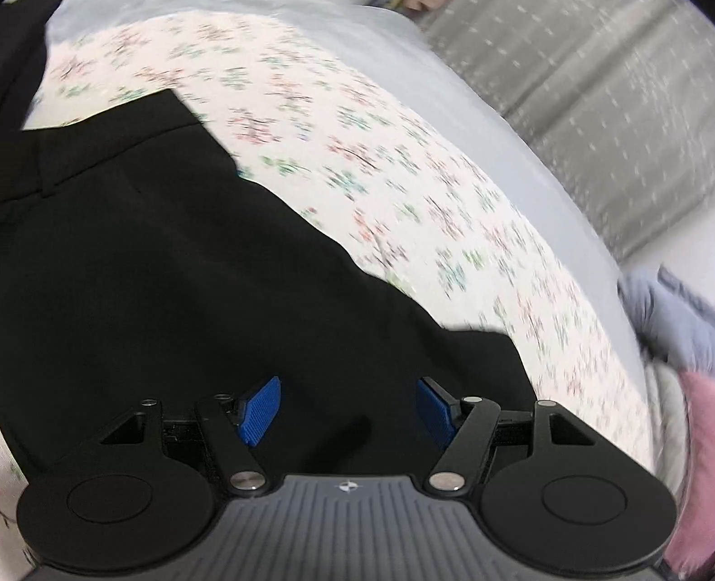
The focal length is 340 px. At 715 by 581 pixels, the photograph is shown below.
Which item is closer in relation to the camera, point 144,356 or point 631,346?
point 144,356

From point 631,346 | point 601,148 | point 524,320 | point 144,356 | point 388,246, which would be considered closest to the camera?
point 144,356

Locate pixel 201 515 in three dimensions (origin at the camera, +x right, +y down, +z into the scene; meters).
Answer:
(-0.027, 0.038, 0.044)

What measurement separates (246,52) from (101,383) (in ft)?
1.368

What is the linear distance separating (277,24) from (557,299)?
0.651m

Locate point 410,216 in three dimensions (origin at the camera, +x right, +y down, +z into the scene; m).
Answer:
(0.050, -0.070, 0.315)

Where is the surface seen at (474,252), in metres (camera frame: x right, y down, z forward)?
(0.126, -0.042, 0.348)

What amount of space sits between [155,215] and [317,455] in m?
0.154

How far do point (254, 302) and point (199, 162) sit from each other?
4.08 inches

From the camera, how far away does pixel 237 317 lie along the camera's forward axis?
164 mm

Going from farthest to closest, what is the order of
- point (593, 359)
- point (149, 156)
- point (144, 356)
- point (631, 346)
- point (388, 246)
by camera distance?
1. point (631, 346)
2. point (593, 359)
3. point (388, 246)
4. point (149, 156)
5. point (144, 356)

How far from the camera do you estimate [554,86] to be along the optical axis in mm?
1557

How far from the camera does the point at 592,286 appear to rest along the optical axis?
2.146ft

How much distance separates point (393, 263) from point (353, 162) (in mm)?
118

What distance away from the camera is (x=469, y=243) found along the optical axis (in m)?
0.353

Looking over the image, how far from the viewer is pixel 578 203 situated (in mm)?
1973

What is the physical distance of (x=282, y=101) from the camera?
312mm

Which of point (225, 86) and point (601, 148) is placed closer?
point (225, 86)

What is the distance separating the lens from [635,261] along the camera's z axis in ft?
6.164

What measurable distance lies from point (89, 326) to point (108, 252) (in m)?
0.040

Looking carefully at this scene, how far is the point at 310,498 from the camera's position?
52 mm

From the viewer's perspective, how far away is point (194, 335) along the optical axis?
0.479 ft
